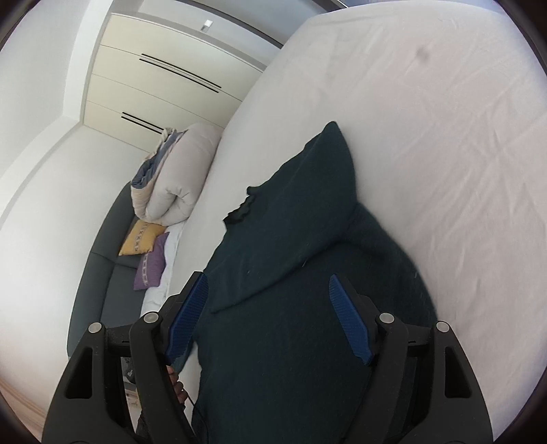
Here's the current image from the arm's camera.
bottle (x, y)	not in the image
rolled beige duvet pixel	(178, 174)
camera-to-pixel (129, 238) distance (centimeters)	145.8
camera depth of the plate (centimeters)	not in this picture
